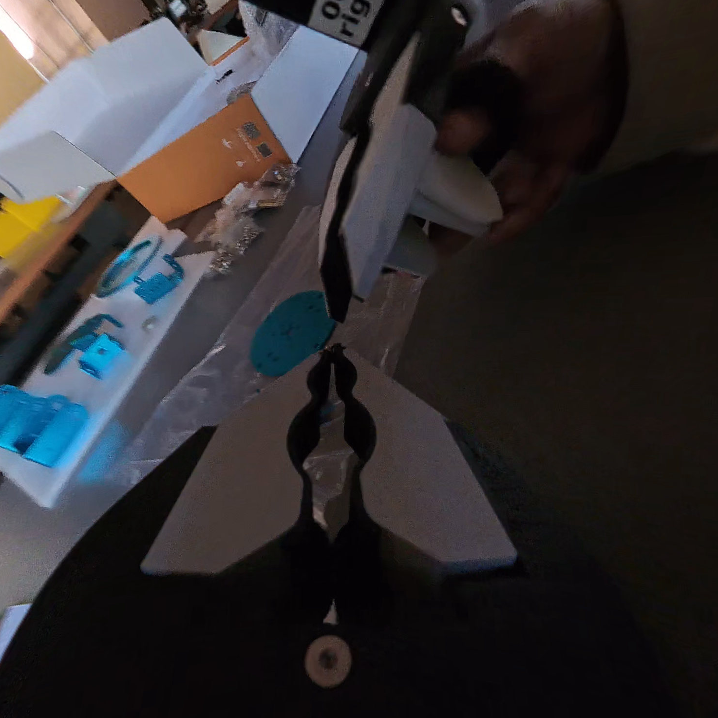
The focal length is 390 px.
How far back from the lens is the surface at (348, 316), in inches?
11.2
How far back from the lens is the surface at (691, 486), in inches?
5.6
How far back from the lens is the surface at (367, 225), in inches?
5.4
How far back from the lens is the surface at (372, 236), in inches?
5.3
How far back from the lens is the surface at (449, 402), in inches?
8.1
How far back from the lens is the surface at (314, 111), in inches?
20.9
